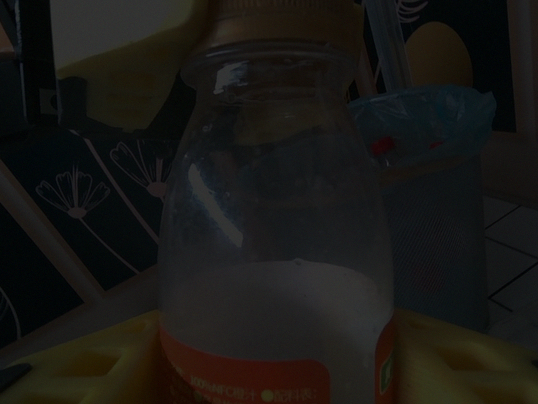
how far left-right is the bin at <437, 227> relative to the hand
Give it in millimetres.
138 mm to the right
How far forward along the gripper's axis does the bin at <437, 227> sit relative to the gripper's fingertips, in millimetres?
170 mm
